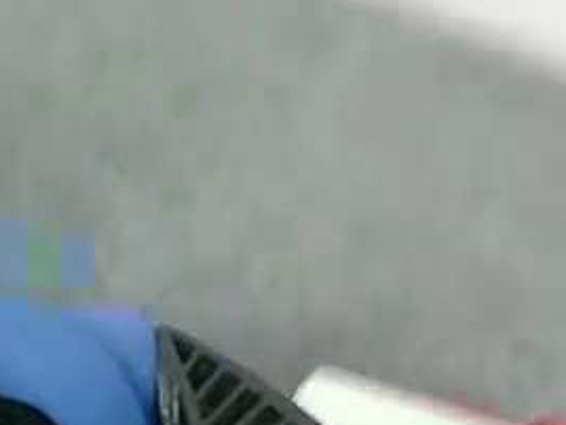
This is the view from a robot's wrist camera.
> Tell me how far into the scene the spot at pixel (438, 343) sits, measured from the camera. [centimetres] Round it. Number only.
43
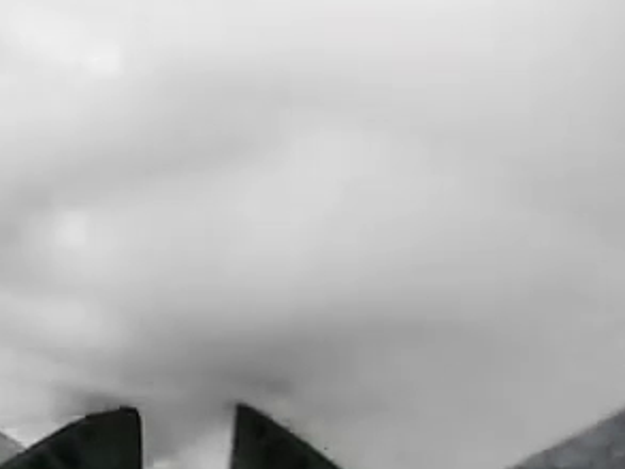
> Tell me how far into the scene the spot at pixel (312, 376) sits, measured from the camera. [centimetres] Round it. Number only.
13
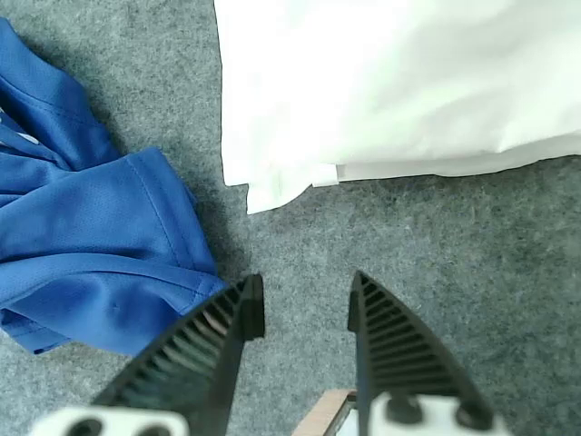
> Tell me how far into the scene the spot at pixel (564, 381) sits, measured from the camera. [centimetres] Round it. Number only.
21
